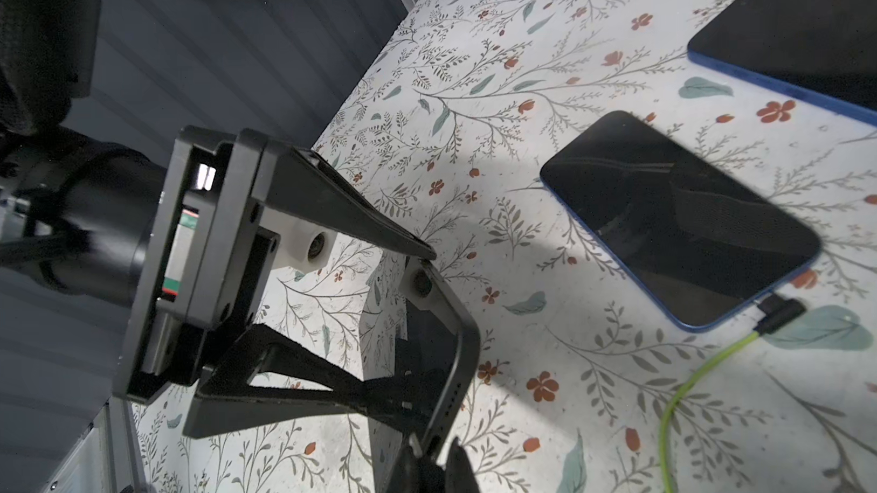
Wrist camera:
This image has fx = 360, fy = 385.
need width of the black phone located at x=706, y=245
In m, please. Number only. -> 0.075
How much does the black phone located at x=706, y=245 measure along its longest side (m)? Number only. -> 0.148
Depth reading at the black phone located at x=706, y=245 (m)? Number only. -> 0.191
